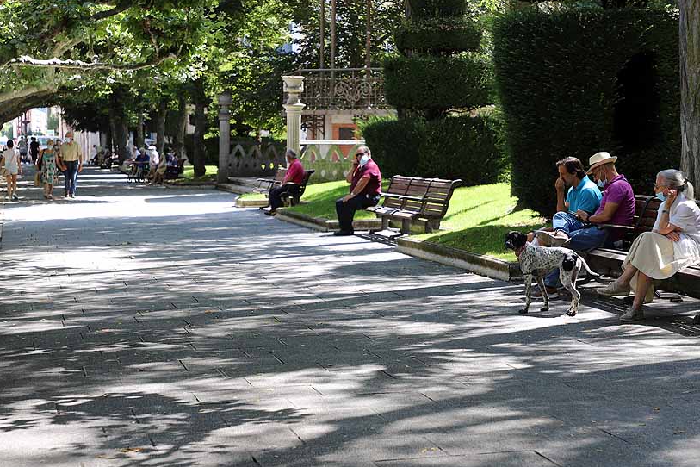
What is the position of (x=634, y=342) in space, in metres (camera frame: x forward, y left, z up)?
(9.95, -2.26, -0.87)

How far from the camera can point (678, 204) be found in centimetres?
1105

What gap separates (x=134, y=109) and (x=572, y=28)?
172ft

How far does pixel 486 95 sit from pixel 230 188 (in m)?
15.8

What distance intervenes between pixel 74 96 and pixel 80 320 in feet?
150

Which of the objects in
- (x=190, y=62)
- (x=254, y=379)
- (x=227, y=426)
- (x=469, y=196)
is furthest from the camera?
(x=190, y=62)

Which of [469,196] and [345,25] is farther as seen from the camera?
[345,25]

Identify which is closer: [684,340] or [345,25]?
[684,340]

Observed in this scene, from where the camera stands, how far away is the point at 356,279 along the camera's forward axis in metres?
14.7

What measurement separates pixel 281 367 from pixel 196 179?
38.0 meters

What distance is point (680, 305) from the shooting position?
11770 mm

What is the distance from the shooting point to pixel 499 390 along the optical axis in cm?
808

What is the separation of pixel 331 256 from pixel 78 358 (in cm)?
848

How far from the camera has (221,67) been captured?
4044 cm

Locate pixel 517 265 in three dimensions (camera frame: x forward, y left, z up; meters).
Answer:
(14.28, -1.91, -0.37)

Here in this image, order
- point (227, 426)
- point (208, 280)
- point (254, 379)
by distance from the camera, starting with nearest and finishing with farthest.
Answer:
point (227, 426), point (254, 379), point (208, 280)

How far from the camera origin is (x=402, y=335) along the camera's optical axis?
10442 mm

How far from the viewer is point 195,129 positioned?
5301 cm

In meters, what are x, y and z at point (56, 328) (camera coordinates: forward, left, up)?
(11.10, 2.61, -0.84)

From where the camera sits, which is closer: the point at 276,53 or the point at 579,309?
the point at 579,309

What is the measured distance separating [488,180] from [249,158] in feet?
82.3

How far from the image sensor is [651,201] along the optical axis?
43.2 ft

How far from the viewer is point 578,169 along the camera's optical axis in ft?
44.7
